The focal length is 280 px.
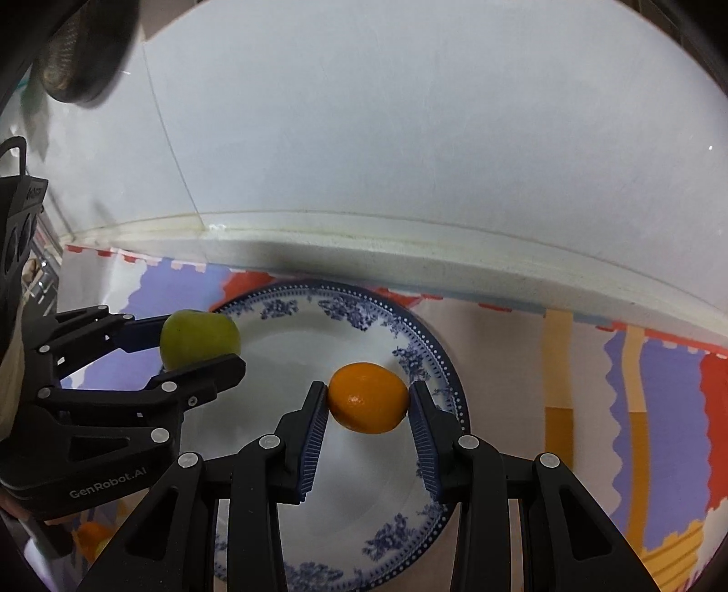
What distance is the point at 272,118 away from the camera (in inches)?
5.48

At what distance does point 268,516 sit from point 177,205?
0.286m

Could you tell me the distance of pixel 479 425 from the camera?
15.1 cm

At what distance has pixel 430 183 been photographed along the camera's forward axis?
0.156 metres

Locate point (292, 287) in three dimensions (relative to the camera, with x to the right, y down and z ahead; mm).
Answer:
(-59, -20, 213)

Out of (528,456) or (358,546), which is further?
(528,456)

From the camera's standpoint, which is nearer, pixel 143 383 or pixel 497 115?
pixel 497 115

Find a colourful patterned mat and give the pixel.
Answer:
(636, 410)

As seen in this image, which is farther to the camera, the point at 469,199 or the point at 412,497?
the point at 469,199

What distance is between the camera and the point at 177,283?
24.4 cm

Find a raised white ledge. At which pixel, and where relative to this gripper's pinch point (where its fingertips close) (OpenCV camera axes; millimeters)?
[454,255], offset (58, -75, 52)

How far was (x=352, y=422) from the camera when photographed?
10.9 centimetres

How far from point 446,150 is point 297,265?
0.145m

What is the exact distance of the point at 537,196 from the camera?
0.138 meters

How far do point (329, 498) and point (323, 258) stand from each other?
0.544ft

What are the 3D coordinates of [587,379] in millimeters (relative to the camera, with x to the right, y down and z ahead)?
(163, 49, 157)

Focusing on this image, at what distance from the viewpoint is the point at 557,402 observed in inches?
5.98

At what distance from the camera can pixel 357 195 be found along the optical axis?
0.177 meters

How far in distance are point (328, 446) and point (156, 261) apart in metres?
0.302
